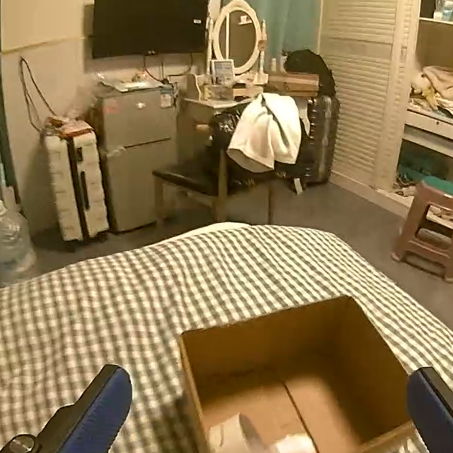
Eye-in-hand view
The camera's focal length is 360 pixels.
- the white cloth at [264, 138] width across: 25 cm
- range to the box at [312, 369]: 46 cm
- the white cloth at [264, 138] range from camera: 126 cm
